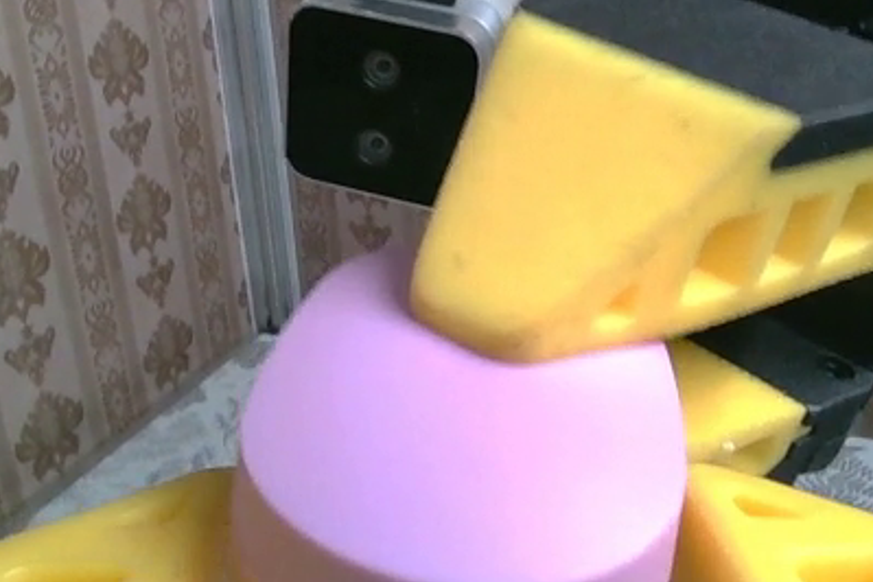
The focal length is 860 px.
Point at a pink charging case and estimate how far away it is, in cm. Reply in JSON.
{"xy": [456, 519], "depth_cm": 6.4}
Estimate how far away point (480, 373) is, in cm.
7.7
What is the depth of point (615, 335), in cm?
8.2
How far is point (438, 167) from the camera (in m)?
0.179
